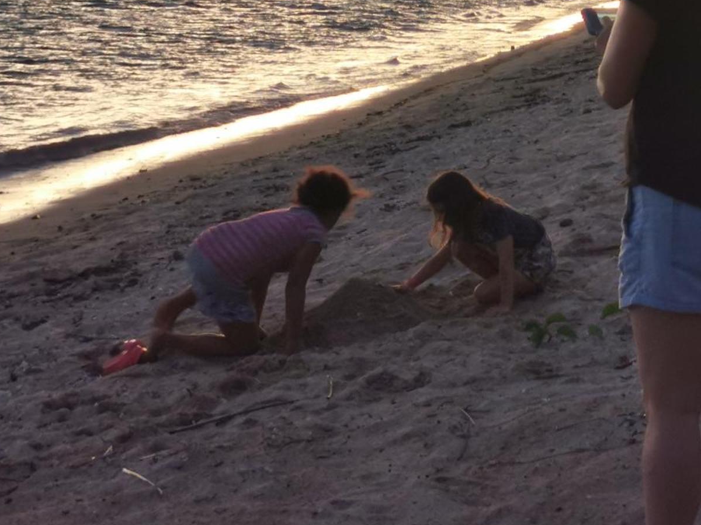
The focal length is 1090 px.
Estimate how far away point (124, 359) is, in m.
5.738
